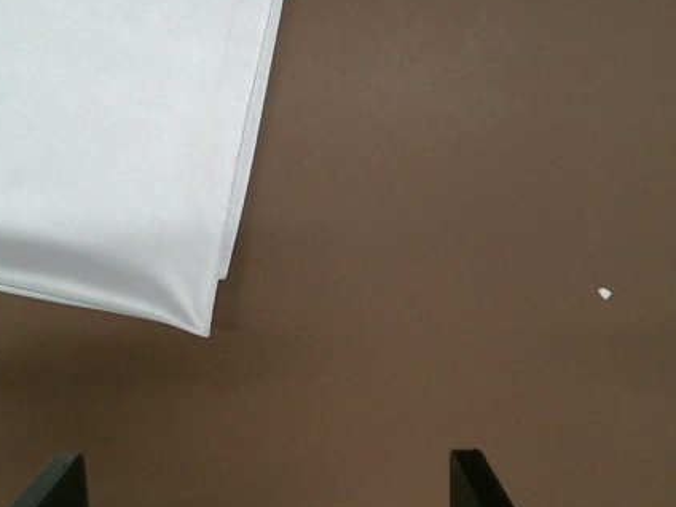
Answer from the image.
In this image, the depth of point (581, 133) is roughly 0.47 metres.
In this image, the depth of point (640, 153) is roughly 0.47 metres.
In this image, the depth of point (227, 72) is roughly 0.43 metres.
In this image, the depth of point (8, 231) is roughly 0.43 metres.
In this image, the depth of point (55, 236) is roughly 0.43 metres.
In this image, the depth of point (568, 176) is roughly 0.47 metres.
